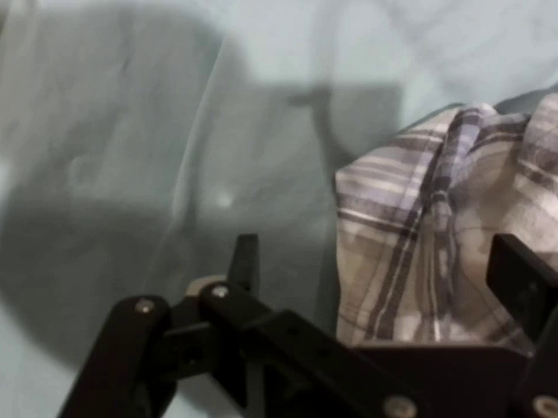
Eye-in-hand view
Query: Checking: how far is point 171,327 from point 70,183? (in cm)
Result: 19.1
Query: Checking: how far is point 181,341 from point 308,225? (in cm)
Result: 15.0
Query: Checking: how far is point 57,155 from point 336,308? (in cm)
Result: 19.3
